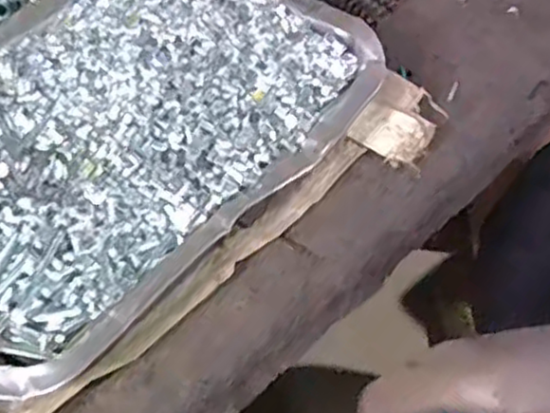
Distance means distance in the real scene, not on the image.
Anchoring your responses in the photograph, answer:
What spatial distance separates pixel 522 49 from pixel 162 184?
0.707ft

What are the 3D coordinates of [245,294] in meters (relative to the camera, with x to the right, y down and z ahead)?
(-0.013, 0.042, 0.327)

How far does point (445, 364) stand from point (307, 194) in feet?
0.373

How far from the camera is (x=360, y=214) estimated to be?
1.134 ft

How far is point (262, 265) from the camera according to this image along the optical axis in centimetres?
33.4

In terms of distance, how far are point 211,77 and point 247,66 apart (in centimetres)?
2.1

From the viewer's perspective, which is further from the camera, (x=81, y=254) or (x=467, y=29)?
(x=467, y=29)

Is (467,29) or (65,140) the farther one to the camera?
(467,29)

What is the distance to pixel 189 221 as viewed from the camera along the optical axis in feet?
1.080

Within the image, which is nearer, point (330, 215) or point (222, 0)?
point (330, 215)

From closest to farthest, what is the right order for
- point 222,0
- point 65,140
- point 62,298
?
point 62,298 → point 65,140 → point 222,0

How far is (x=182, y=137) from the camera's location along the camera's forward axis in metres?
0.343

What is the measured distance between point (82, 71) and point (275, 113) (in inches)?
4.10

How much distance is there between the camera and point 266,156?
34.2cm

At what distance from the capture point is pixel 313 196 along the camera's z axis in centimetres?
35.1

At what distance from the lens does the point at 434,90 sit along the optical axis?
38.8 cm

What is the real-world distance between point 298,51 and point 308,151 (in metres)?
0.060

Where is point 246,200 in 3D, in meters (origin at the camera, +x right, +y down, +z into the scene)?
(-0.013, -0.002, 0.328)

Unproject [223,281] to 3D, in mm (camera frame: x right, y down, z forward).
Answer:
(-24, 36, 328)

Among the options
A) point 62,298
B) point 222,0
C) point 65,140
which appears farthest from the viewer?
point 222,0

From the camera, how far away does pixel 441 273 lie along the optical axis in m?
0.907

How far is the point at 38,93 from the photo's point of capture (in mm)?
372

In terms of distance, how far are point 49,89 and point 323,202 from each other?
154 millimetres
